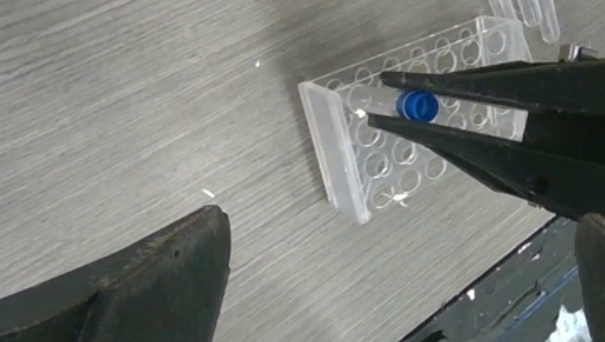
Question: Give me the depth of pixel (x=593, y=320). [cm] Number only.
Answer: 12.5

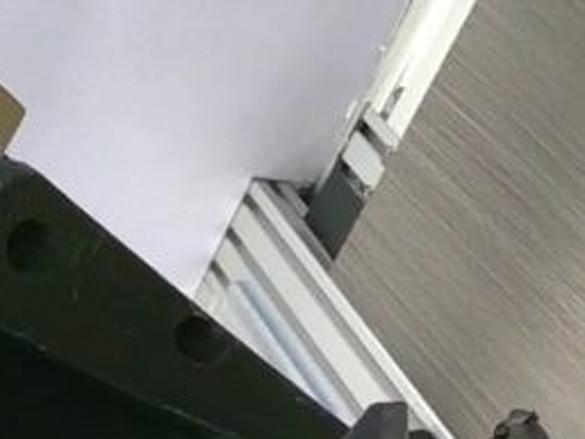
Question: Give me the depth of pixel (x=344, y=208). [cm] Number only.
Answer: 63.1

